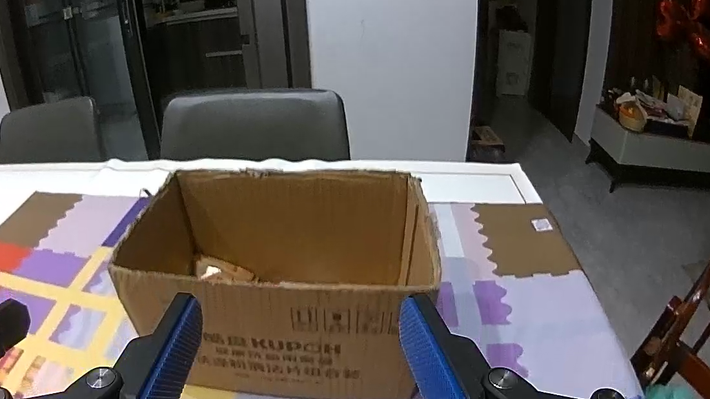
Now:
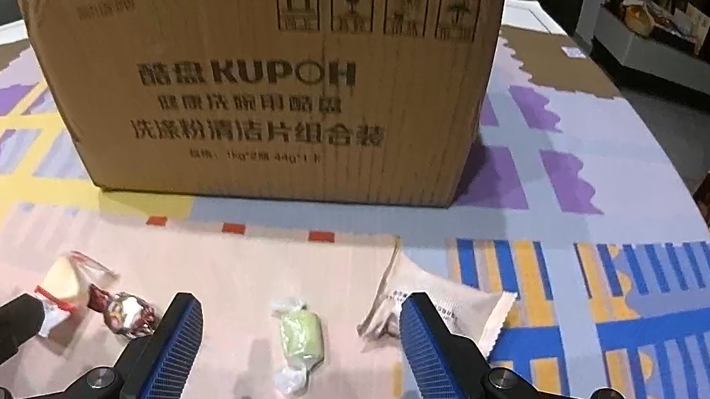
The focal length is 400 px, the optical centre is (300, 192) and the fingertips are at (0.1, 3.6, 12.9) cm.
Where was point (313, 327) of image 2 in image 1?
out of view
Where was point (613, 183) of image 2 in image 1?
[549, 361]
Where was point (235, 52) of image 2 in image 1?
[266, 336]
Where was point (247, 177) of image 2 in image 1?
[273, 388]
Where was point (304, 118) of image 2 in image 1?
[310, 366]
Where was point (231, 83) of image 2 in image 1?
[263, 348]
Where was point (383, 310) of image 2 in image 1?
out of view
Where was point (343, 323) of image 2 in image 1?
out of view
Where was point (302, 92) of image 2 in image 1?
[308, 355]
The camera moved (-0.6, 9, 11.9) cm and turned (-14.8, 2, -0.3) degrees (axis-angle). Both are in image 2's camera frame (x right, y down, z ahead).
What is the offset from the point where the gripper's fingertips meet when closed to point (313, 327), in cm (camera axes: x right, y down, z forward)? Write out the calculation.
Same point in image 1: out of view, so can't triangulate
Estimated depth ≈ 17.3 cm
Right of the camera ≈ 0.6 cm
Down from the camera ≈ 6.1 cm
From the fingertips = (right, down, depth) - fingertips = (0.6, 6.1, 17.3) - (0.1, 3.6, 12.9) = (0.5, 2.5, 4.4) cm
Between the fingers? no
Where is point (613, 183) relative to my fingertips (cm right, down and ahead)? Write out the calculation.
Same point in image 1: (549, 361)
Lens distortion: too large to triangulate
Estimated depth ≈ 23.3 cm
Right of the camera ≈ 23.6 cm
Down from the camera ≈ -0.7 cm
From the fingertips = (right, down, depth) - fingertips = (23.6, -0.7, 23.3) - (0.1, 3.6, 12.9) = (23.5, -4.3, 10.4) cm
Between the fingers? no
